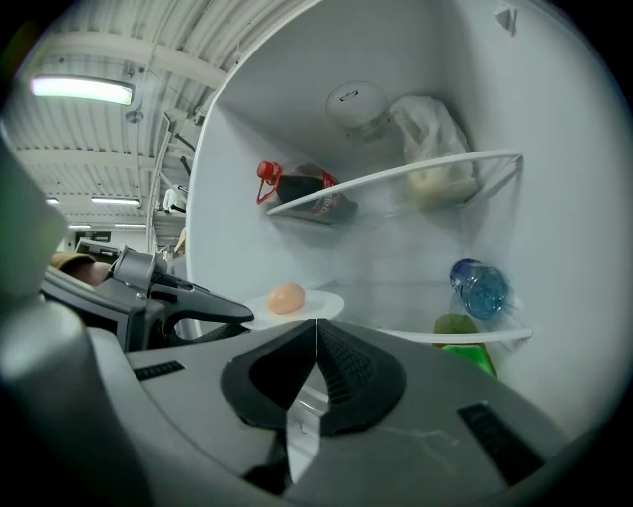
Which is closest to the camera between the white bag seen at [427, 149] and pixel [442, 264]? The white bag seen at [427, 149]
I need the actual distance from pixel [250, 147] to the white bag seen at [427, 149], not the on-screen one. (in centimeters) A rough figure will do. Don't use digits. Thirty-five centimetres
What depth would a depth sensor at the camera report for pixel [241, 201] in centimeters? A rough figure will do. Don't use digits. Twenty-five centimetres
Between pixel [228, 281] and pixel [420, 305], what's closest to the camera? Pixel [228, 281]
How far back from the lens is pixel [295, 240] in centimeters? A rough figure will do. Don't use digits. Thirty-six centimetres
